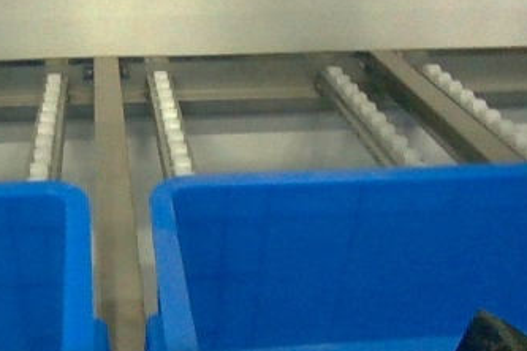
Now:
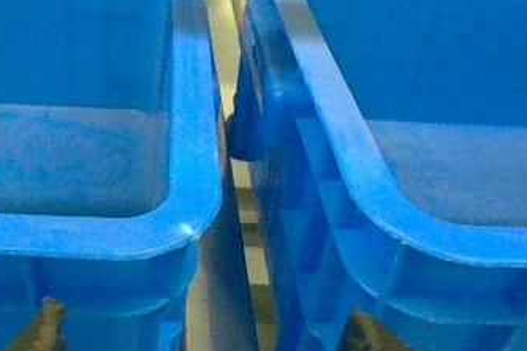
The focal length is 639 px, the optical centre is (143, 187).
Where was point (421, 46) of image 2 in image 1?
[338, 281]
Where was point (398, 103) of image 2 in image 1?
[323, 329]
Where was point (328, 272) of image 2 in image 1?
out of view
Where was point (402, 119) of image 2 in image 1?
[330, 341]
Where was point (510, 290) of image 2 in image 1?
out of view
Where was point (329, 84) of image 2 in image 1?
out of view
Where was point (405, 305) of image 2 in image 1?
out of view
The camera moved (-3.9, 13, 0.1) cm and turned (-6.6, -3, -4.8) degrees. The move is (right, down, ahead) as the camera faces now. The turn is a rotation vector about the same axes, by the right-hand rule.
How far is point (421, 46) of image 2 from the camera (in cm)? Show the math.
In image 1: (338, 281)
Lens distortion: small
Corrected for the turn = (338, 281) rotated by (6.6, 3, 4.8) degrees = (367, 225)
Parallax in y = 225 - 46 = 179 px
Pixels from centre = 225 - 187 = 38 px
Depth = (focal length × move down - pixels from centre × move ahead) / parallax = (639 × 13 - 38 × 0.1) / 179 = (8307 - 3.8) / 179 = 8303.2 / 179 = 46.4 cm
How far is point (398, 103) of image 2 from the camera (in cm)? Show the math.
In image 1: (323, 329)
Lens distortion: small
Corrected for the turn = (323, 329) rotated by (6.6, 3, 4.8) degrees = (346, 271)
Parallax in y = 271 - 103 = 168 px
Pixels from centre = 271 - 187 = 84 px
Depth = (focal length × move down - pixels from centre × move ahead) / parallax = (639 × 13 - 84 × 0.1) / 168 = (8307 - 8.4) / 168 = 8298.6 / 168 = 49.4 cm
